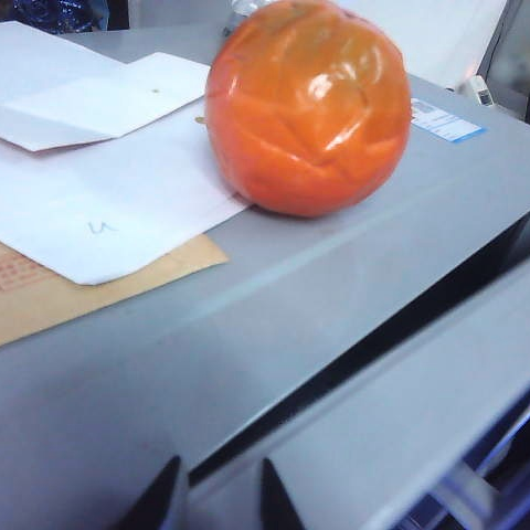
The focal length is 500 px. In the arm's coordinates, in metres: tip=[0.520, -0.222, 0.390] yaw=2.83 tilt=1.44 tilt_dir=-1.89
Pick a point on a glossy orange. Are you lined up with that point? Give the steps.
Glossy orange: pixel (307, 105)
Spot straight below the gripper: (215, 511)
Error right in the image ≈ 0.015 m
Error up in the image ≈ 0.100 m
Image right, in the arm's axes = (cos(yaw), sin(yaw)) = (cos(2.83), sin(2.83)) = (-0.952, 0.307)
Image up, in the arm's axes = (-sin(yaw), cos(yaw)) = (-0.307, -0.952)
Move = error right × image right + error up × image up = 0.015 × (-0.952, 0.307) + 0.100 × (-0.307, -0.952) = (-0.045, -0.091) m
New position = tip + move = (0.520, -0.222) + (-0.045, -0.091) = (0.475, -0.313) m
Length of the move = √((-0.045)² + (-0.091)²) = 0.102 m
Lined up (within 0.02 m)? 0.102 ≥ 0.02, so no
